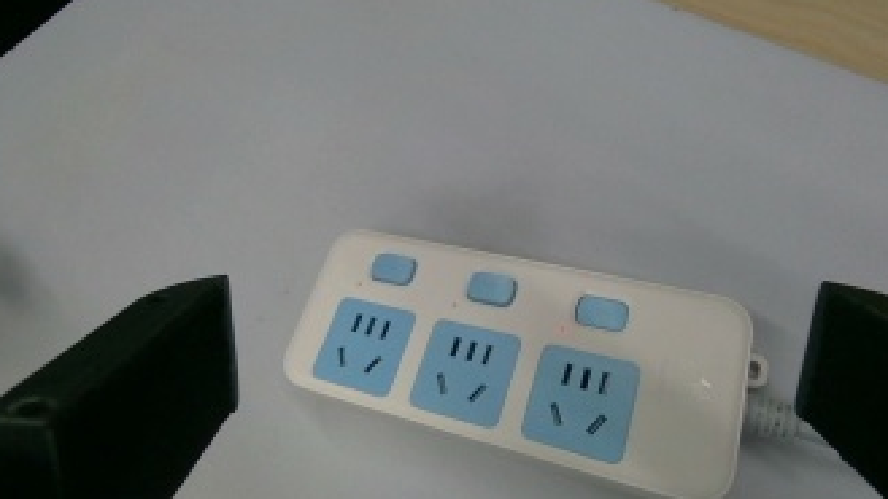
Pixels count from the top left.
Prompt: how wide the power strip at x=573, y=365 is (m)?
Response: roughly 0.069 m

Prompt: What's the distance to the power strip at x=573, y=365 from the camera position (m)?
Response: Somewhere near 0.204 m.

